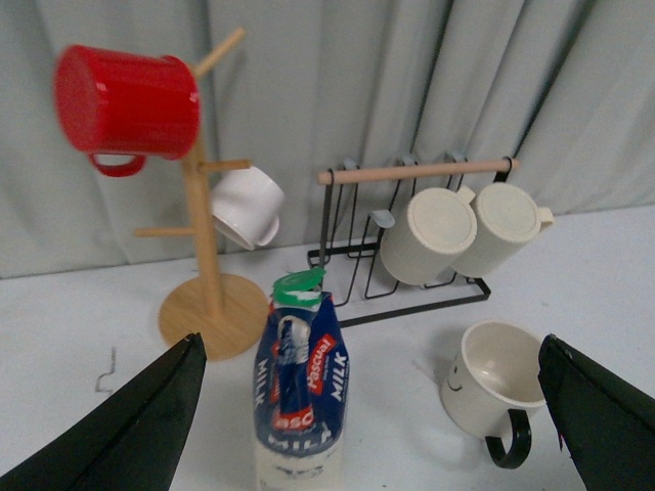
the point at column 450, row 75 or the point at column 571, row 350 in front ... The point at column 571, row 350.
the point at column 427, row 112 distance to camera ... 0.48 m.
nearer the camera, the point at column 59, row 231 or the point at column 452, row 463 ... The point at column 452, row 463.
